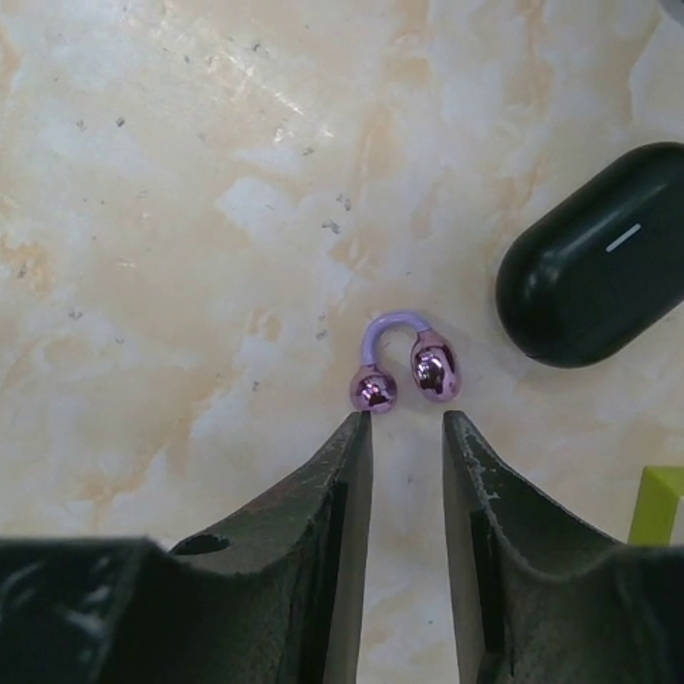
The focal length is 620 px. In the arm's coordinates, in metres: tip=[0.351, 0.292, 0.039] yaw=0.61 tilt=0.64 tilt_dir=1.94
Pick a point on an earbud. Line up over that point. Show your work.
Earbud: at (433, 362)
Where the gripper would land: (395, 403)
Gap right in the picture ≈ 0.008 m
Gap up in the picture ≈ 0.014 m
Picture right, in the arm's axes = (cos(yaw), sin(yaw)) = (cos(0.61), sin(0.61)) = (0.820, 0.573)
Picture up, in the arm's axes = (-sin(yaw), cos(yaw)) = (-0.573, 0.820)
Move = gap right × picture right + gap up × picture up = 0.008 × (0.820, 0.573) + 0.014 × (-0.573, 0.820) = (-0.001, 0.016) m
Target = tip + move = (0.351, 0.292) + (-0.001, 0.016) = (0.350, 0.308) m
Length of the move = √((-0.001)² + 0.016²) = 0.016 m
Lined up already (within 0.02 m)? 0.016 < 0.02, so yes
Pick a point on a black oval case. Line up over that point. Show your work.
Black oval case: at (630, 242)
Where the gripper would land: (395, 403)
Gap right in the picture ≈ 0.053 m
Gap up in the picture ≈ 0.045 m
Picture right, in the arm's axes = (cos(yaw), sin(yaw)) = (cos(0.61), sin(0.61)) = (0.820, 0.573)
Picture up, in the arm's axes = (-sin(yaw), cos(yaw)) = (-0.573, 0.820)
Move = gap right × picture right + gap up × picture up = 0.053 × (0.820, 0.573) + 0.045 × (-0.573, 0.820) = (0.018, 0.067) m
Target = tip + move = (0.351, 0.292) + (0.018, 0.067) = (0.369, 0.359) m
Length of the move = √(0.018² + 0.067²) = 0.069 m
Lined up already (within 0.02 m)? 0.069 ≥ 0.02, so no
